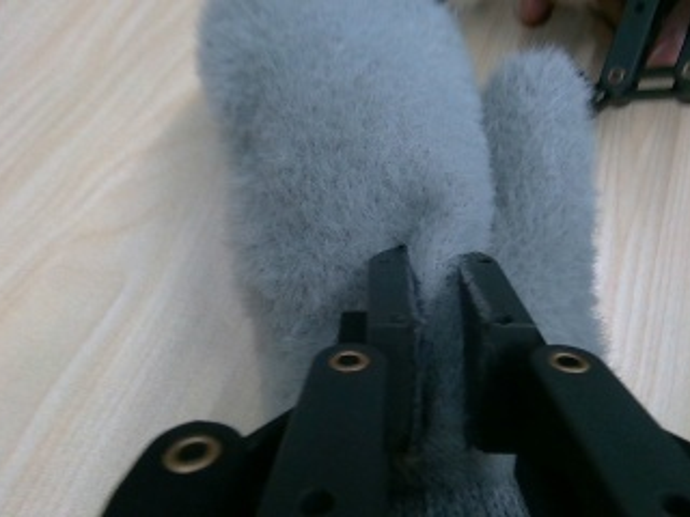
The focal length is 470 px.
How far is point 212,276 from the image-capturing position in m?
0.166

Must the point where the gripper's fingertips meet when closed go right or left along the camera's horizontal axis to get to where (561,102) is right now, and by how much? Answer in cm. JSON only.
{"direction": "right", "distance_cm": 4.2}

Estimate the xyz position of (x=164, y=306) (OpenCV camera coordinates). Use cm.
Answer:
(-5.9, 1.6, 16.0)

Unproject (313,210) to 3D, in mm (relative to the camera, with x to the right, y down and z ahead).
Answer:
(-8, -12, 120)

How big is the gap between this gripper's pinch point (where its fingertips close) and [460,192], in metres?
0.025

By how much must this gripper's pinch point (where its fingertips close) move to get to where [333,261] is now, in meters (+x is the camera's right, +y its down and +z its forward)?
(-0.023, -0.007, 0.003)

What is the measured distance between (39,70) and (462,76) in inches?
6.75

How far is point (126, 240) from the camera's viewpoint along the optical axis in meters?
0.170

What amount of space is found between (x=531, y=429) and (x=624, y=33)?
0.151m

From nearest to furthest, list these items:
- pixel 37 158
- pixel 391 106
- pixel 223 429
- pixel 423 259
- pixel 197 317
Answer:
pixel 223 429 → pixel 423 259 → pixel 391 106 → pixel 197 317 → pixel 37 158

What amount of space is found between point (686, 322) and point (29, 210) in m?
0.245

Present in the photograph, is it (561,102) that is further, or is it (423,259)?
(561,102)

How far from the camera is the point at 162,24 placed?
0.218 metres

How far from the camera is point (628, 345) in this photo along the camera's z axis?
0.163m

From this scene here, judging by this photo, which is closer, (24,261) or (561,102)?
(561,102)

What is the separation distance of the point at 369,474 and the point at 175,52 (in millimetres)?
210

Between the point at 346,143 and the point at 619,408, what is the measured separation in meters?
0.088

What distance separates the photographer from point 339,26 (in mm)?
142

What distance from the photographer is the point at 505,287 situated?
87 millimetres

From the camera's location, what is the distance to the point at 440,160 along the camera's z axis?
0.117m

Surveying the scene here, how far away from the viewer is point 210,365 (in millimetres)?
153

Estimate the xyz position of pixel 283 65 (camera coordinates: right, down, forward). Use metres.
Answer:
(-0.017, -0.056, 0.136)

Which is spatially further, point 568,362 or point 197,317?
point 197,317

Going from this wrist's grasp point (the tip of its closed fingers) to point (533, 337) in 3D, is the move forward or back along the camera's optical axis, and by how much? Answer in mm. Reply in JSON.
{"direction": "back", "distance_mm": 37}

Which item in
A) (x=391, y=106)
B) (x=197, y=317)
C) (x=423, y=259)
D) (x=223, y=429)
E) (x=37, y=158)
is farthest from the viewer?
(x=37, y=158)

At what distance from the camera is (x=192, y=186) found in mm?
181

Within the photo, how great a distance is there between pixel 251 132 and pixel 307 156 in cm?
2.2
